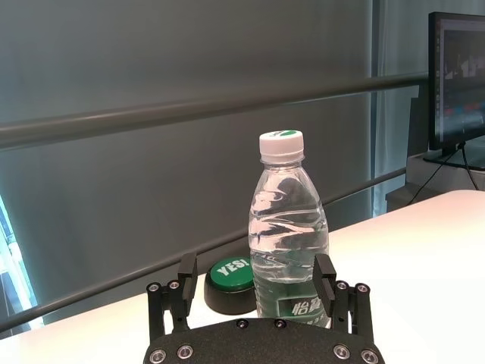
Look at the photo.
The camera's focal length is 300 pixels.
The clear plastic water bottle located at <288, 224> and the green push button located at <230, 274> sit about 7.4in from each other.
